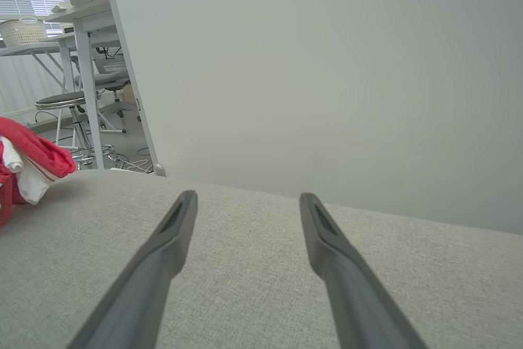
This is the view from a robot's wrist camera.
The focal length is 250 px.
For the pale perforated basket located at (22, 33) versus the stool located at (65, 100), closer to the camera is the stool.
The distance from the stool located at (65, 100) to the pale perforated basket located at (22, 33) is 94.3 centimeters.
